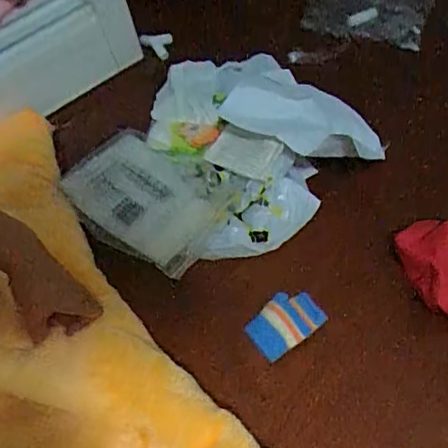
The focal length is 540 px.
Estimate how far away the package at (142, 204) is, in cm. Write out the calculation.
Edge pixels: (66, 172), (205, 246)
Physical size ≈ 19.2 cm
Size in pixels = √((205 − 66)² + (246 − 172)²) = 157 px
Distance = focal length × physical size ÷ size in pixels = 540 × 19.2 ÷ 157 = 66.0 cm
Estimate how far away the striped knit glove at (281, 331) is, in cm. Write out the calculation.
Edge pixels: (256, 347), (313, 299)
Physical size ≈ 8.0 cm
Size in pixels = √((313 − 256)² + (347 − 299)²) = 75 px
Distance = focal length × physical size ÷ size in pixels = 540 × 8.0 ÷ 75 = 57.6 cm
